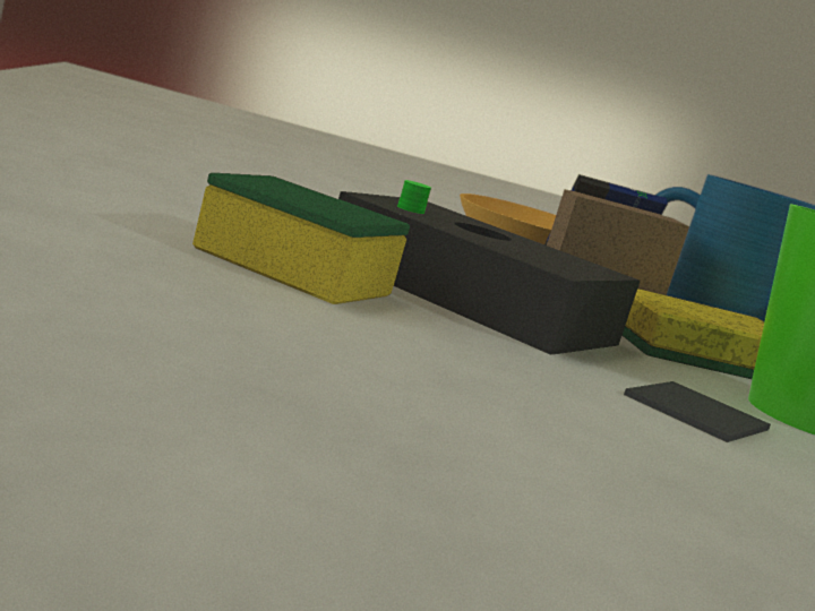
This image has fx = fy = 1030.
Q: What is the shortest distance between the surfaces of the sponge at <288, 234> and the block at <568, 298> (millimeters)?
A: 24 millimeters
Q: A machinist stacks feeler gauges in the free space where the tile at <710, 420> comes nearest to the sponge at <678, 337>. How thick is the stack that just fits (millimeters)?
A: 59 millimeters
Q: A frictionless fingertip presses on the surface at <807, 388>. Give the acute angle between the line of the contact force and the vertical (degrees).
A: 82°
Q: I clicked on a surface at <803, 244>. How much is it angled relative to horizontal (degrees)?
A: 82°
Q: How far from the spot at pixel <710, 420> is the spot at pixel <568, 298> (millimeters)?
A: 92 millimeters
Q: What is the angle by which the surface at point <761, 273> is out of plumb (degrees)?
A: 0°
